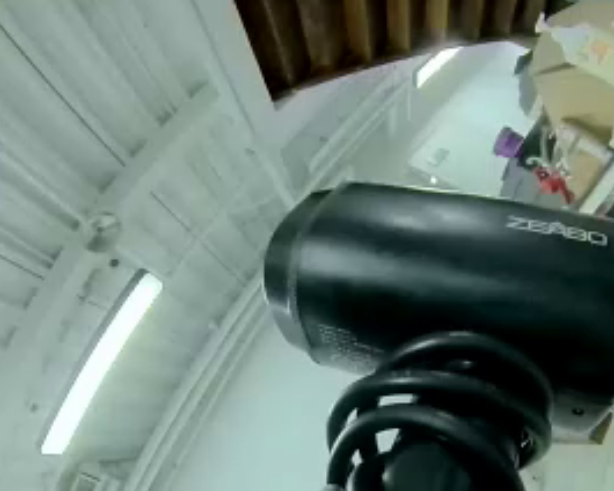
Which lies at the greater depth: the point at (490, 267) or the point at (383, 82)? I think the point at (383, 82).
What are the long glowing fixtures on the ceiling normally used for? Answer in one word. Lighting
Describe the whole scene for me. A black cylindrical device with pale lettering fills the lower right, with a coiled black cord beneath it. Behind it is a white ceiling with long bright lights, and a brown ridged surface shows at the top. Some cluttered items, including something purple and something red, are at the upper right.
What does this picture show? It shows a black hair dryer with a coiled cord, seen close up against a white ceiling with long lights.
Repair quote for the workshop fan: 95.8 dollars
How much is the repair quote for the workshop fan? The repair quote is 95.8 dollars.
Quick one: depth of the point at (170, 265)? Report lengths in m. 2.53 m, roughly.
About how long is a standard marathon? About 42.2 kilometres
